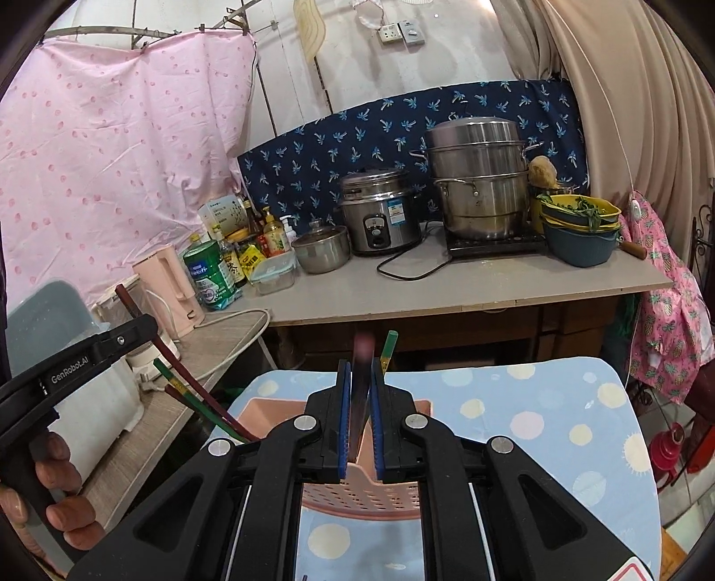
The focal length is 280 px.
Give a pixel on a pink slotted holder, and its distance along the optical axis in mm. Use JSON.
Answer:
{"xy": [358, 494], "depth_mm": 209}

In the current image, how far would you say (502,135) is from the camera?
1.711 ft

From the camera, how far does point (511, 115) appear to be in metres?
0.729

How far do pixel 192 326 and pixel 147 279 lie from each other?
18.8 cm

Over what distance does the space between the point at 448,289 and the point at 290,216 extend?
78.4 centimetres

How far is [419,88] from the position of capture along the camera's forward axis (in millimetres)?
850

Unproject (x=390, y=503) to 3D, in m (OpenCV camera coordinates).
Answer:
(0.030, 0.199, 0.217)

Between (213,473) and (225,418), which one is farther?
(225,418)

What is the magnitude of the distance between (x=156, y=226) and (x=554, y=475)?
109.4 centimetres

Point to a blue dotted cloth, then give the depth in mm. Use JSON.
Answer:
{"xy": [536, 425], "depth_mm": 280}

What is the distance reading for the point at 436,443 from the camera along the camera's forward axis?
0.221 ft

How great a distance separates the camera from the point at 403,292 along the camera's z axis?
24.73 inches

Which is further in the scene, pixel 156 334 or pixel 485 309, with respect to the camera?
pixel 485 309

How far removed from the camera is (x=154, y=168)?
66.2 centimetres

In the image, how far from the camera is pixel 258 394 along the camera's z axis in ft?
1.600

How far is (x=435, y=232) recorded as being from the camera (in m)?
0.961

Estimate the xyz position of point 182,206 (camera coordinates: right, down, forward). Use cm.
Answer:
(-65.9, -34.7, 83.3)

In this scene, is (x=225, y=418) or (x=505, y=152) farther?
(x=505, y=152)

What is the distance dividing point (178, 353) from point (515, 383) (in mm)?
672
